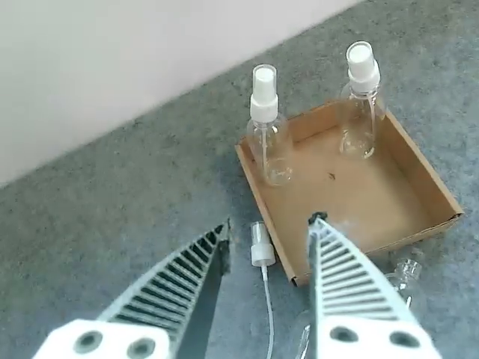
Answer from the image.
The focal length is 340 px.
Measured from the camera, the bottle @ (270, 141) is 306 millimeters away.
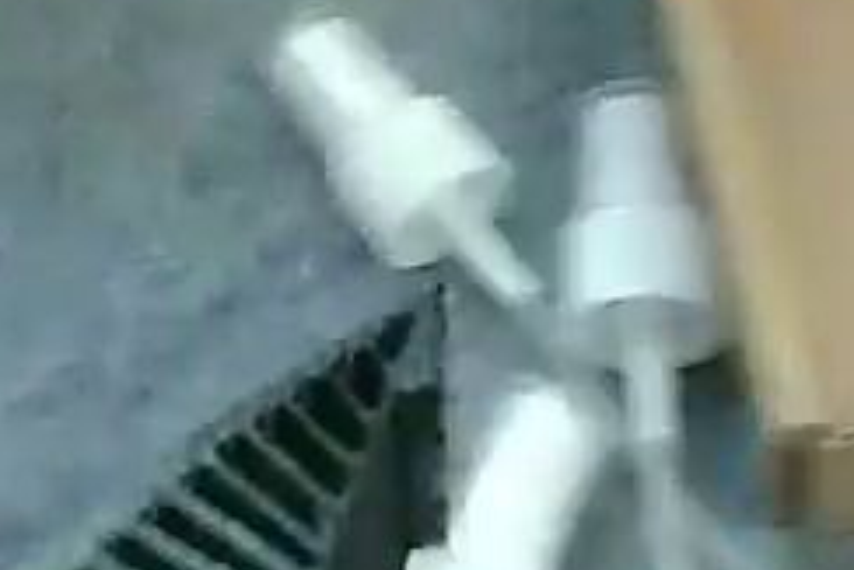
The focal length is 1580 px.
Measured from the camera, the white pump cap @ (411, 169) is 240 millimeters away.
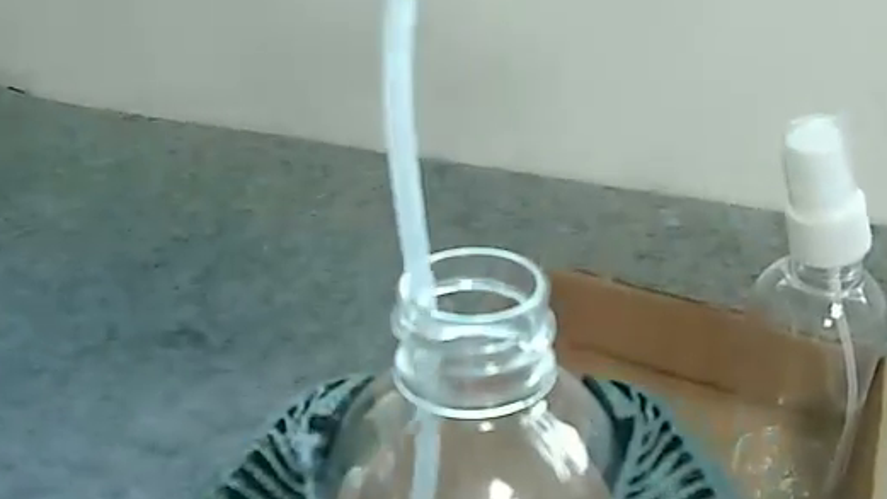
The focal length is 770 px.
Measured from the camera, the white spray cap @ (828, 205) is 214 millimeters away.
